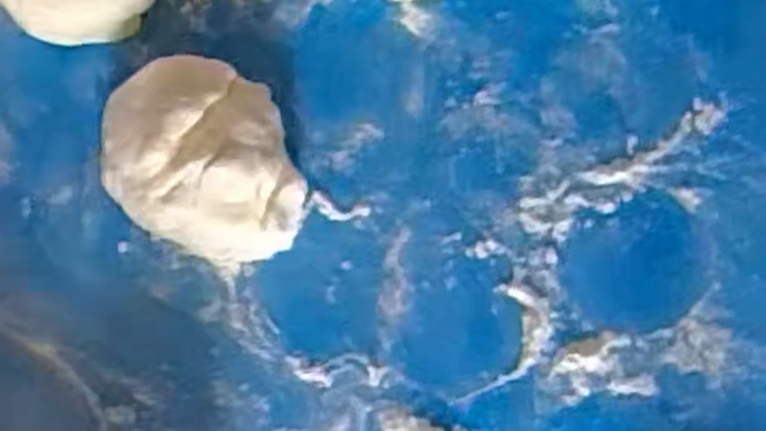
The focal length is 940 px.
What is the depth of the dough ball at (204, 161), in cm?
43.9
